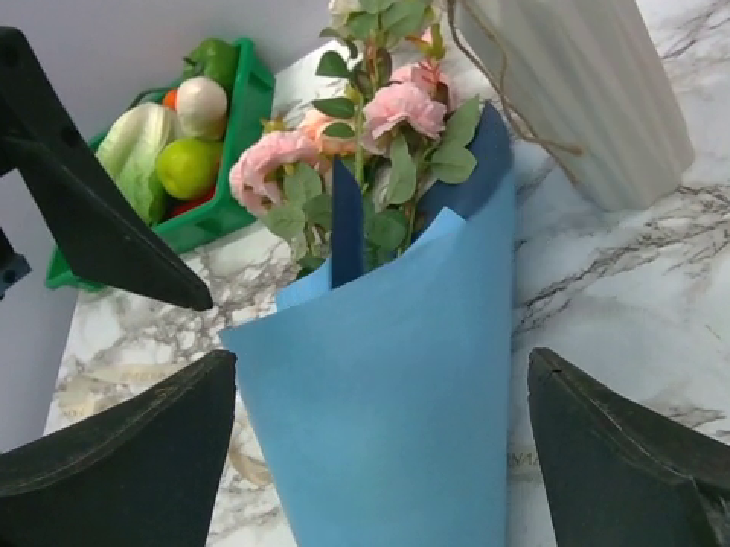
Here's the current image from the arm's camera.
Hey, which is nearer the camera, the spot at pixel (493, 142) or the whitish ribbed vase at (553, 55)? whitish ribbed vase at (553, 55)
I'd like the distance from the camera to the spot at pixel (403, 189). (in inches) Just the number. 19.4
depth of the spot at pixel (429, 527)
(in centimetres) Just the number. 30.6
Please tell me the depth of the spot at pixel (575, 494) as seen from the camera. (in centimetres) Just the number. 10.5
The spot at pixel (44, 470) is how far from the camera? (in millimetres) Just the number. 80
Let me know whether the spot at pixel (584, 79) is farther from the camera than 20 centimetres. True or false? True.
